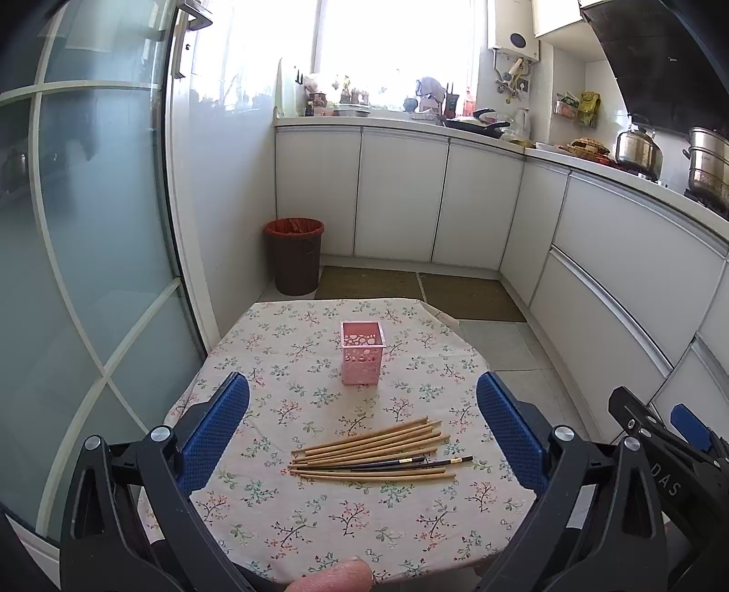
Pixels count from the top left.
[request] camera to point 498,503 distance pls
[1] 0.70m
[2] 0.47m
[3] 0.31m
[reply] 3
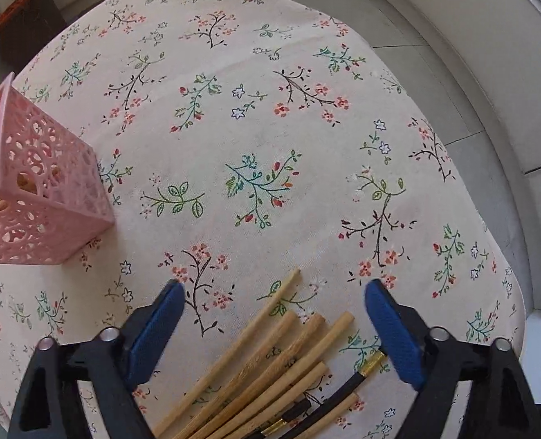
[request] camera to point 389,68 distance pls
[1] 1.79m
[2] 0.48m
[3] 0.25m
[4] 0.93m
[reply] 2
